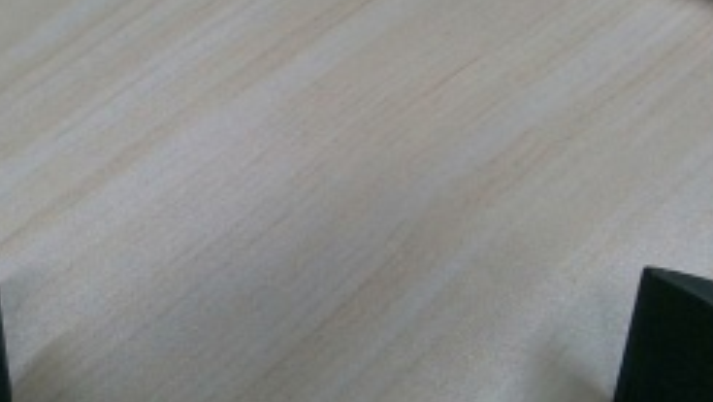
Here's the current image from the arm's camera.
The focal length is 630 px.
How far away does the spot at column 167, row 85 sit from the point where this was shot? Reply in plain English.
The depth of the spot at column 167, row 85 is 12.3 centimeters.
How far is the spot at column 228, row 123 from me, looking through this camera? Reply in plain English.
The spot at column 228, row 123 lies at roughly 12.1 centimeters from the camera.
What distance is the spot at column 388, row 275 from the camera at? Reply in plain English.
Measured from the camera, the spot at column 388, row 275 is 10.9 centimeters away.
